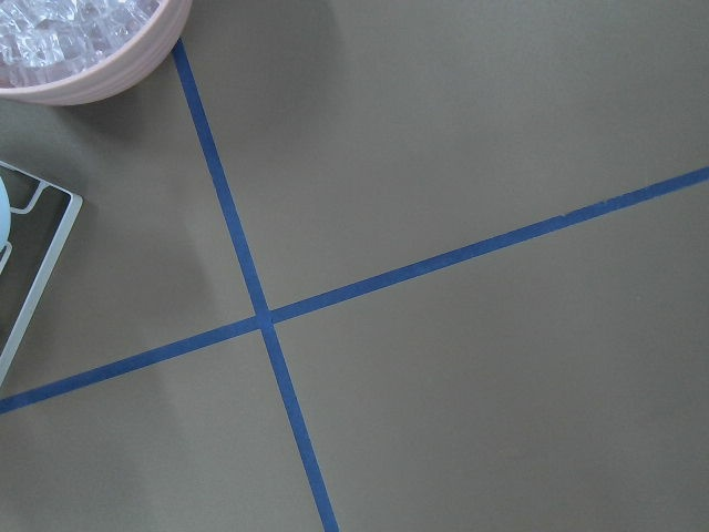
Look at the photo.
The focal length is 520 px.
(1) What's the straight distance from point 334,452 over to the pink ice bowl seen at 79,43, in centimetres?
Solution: My estimate is 31.9 centimetres.
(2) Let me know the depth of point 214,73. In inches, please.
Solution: It's about 15.0 inches away.
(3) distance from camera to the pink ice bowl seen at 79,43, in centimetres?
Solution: I'd say 32.2 centimetres.
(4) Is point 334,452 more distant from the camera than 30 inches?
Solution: no
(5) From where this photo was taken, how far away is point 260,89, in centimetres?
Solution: That's 38.0 centimetres.
